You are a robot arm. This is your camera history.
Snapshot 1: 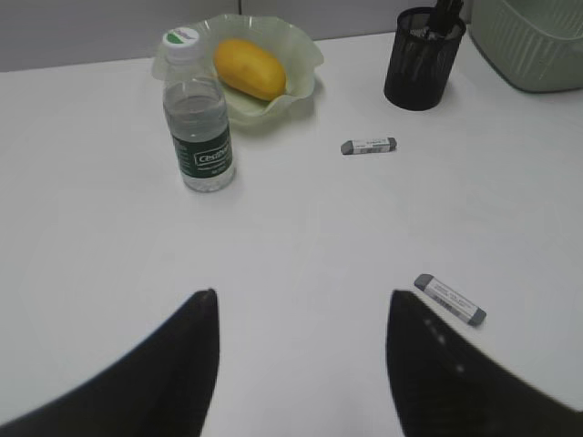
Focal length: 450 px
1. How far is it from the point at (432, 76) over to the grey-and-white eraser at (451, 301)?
roughly 11.3 inches
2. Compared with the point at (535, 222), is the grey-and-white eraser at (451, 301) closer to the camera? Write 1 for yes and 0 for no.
1
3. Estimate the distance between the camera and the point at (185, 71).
I'd estimate 15.4 inches.
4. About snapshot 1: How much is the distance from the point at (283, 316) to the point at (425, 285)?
5.3 inches
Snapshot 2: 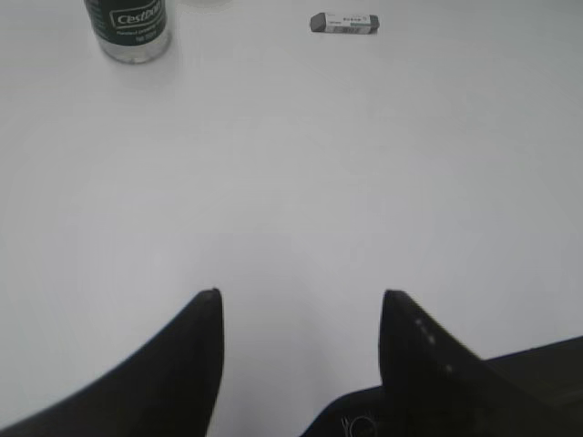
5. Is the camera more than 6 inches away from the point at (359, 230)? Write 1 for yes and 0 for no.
1
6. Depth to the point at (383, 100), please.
Its depth is about 16.3 inches.
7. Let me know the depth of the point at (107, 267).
It's 12.5 inches away.
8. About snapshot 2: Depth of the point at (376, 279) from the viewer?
13.8 inches, roughly.
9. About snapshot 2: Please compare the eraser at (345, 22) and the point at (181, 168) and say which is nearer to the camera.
The point at (181, 168) sits closer.
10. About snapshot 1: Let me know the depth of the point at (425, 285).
Roughly 16.4 inches from the viewpoint.
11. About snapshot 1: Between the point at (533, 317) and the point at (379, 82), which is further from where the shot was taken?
The point at (379, 82), I'd say.
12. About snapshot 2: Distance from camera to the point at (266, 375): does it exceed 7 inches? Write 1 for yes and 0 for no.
1
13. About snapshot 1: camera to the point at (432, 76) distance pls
It's roughly 21.9 inches from the lens.
